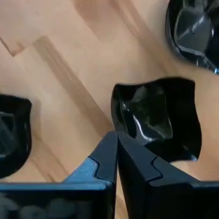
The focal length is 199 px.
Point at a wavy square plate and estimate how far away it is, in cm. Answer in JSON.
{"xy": [158, 118], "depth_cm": 22.8}
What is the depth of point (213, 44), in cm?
20.6
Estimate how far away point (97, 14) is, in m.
0.222
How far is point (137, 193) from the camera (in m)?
0.069
